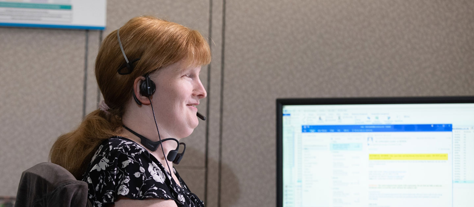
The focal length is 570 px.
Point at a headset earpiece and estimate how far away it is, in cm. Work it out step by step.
Location: (145, 89)
Opposite edges: (136, 103), (150, 79)
Size in the image = √((150 − 136)² + (103 − 79)²) = 28 px
Actual size ≈ 5.2 cm
Depth = focal length × actual size / size in the image = 570 × 5.2 / 28 = 105.9 cm
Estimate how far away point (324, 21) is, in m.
1.548
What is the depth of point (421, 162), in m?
1.245
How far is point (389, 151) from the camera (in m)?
1.253
